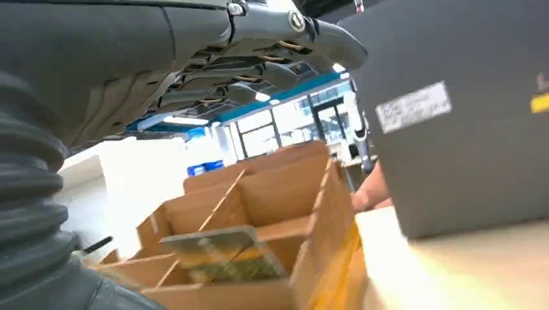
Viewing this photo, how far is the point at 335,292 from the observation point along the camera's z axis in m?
0.172

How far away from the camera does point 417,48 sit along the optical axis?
0.277 meters

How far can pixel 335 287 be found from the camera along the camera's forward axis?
6.86 inches

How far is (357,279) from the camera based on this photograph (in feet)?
0.721

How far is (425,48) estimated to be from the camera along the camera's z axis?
0.275 m

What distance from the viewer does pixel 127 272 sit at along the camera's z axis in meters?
0.216

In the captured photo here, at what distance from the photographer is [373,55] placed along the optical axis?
28.8 cm

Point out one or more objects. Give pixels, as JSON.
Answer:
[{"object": "card", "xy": [223, 252]}]
